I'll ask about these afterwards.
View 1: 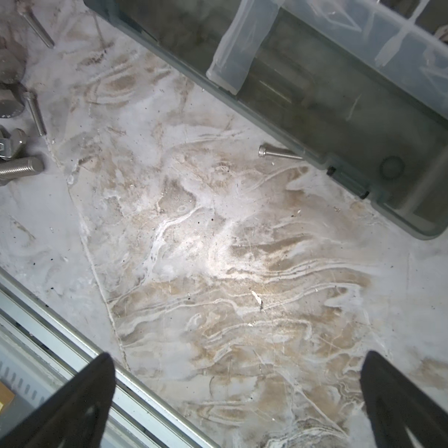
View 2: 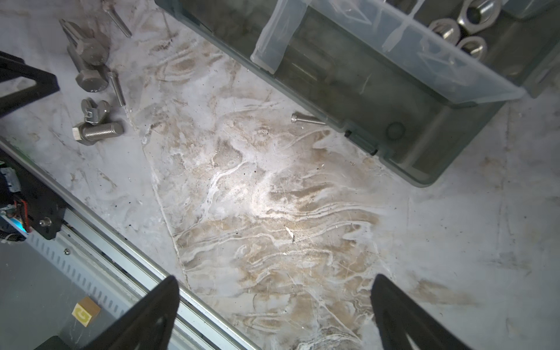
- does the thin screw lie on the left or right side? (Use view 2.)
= left
